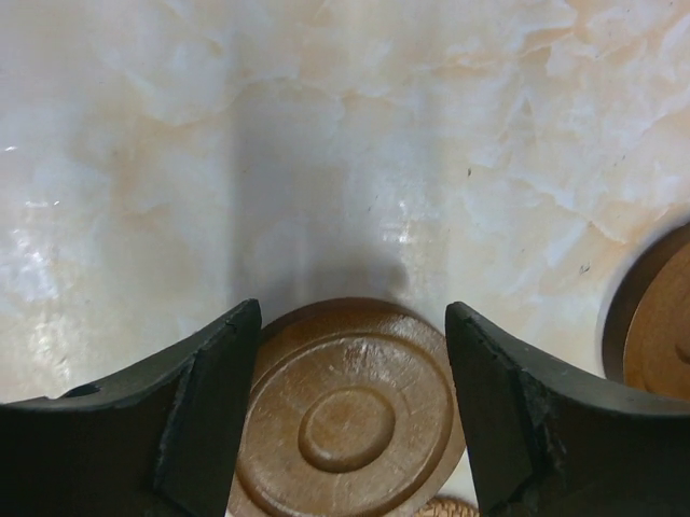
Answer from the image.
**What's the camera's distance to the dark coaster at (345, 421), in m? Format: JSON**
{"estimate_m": 0.17}

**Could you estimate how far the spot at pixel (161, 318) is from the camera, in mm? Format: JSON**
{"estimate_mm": 148}

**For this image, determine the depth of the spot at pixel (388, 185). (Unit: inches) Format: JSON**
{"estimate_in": 6}

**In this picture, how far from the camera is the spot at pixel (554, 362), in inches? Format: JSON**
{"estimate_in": 4}

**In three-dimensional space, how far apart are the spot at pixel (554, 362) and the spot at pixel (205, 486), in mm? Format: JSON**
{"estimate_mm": 84}

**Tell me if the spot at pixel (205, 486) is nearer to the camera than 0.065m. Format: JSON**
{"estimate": false}

